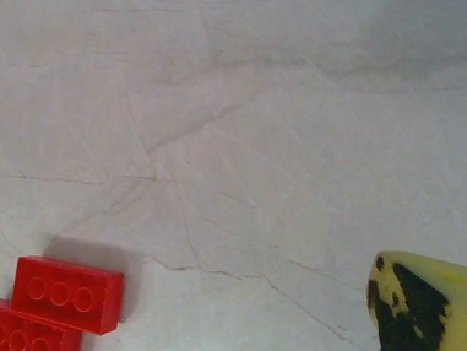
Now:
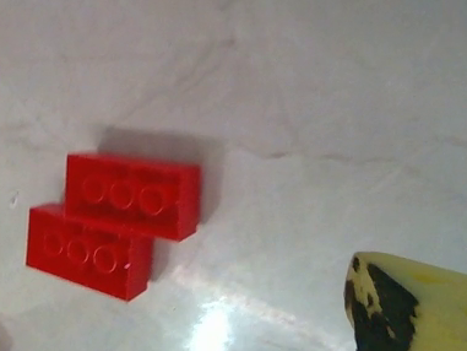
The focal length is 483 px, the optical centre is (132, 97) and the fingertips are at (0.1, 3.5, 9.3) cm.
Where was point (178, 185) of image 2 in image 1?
[105, 288]
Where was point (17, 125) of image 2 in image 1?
out of view
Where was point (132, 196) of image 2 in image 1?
[68, 296]
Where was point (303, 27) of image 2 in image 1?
[204, 173]
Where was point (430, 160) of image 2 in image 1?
[285, 278]
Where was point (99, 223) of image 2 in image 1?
[39, 318]
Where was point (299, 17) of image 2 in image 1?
[202, 165]
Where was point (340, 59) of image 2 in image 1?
[228, 199]
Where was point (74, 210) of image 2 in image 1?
[18, 305]
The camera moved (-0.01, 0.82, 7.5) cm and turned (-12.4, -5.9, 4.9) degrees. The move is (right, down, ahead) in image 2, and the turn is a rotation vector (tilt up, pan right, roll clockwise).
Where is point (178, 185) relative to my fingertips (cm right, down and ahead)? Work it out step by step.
In image 1: (105, 288)
Lens distortion: small
Corrected for the turn = (105, 288) rotated by (12.4, 5.9, -4.9) degrees = (166, 175)
Disparity in x = 166 - 178 = -12 px
Pixels from centre = 166 - 132 = 34 px
Depth = (focal length · move right - pixels from centre · move ahead) / disparity = (483 · (-0.01) - 34 · 7.5) / (-12) = (-4.83 - 255) / (-12) = -259.83 / (-12) = 21.7 cm
Right of the camera = (x - centre x) · depth / focal length = (178 - 132) · 21.7 / 483 = 2.1 cm
Down from the camera = (y - centre y) · depth / focal length = (185 - 97) · 21.7 / 483 = 4.0 cm
From the fingertips = (right, down, depth) - fingertips = (2.1, 4.0, 21.7) - (0.1, 3.5, 9.3) = (2.0, 0.5, 12.4) cm
Between the fingers? no
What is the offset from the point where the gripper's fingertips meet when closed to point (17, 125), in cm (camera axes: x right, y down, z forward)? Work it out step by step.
In image 1: out of view, so can't triangulate
Depth by eye ≈ 28.7 cm
Right of the camera = (x - centre x) · depth / focal length = (17 - 132) · 28.7 / 483 = -6.8 cm
Down from the camera = (y - centre y) · depth / focal length = (125 - 97) · 28.7 / 483 = 1.7 cm
From the fingertips = (right, down, depth) - fingertips = (-6.8, 1.7, 28.7) - (0.1, 3.5, 9.3) = (-6.9, -1.8, 19.4) cm
Between the fingers? no
